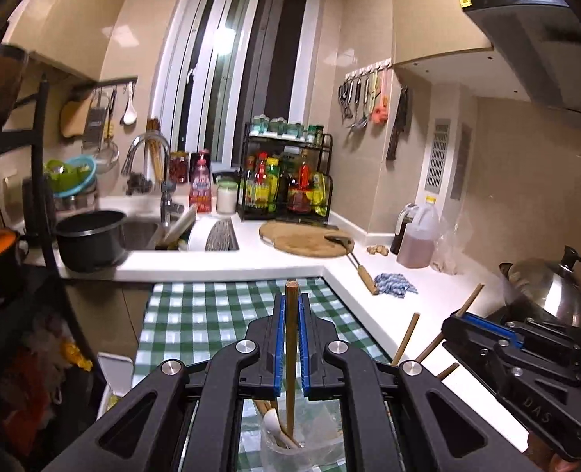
distance the point at (111, 296) and the check cloth at (214, 310)
Tell me briefly.
About 33.3 centimetres.

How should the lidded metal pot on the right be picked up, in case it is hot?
By its handles, with oven mitts

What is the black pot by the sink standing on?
The black pot is standing on the white counter.

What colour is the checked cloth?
Green and white

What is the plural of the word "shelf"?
Shelves

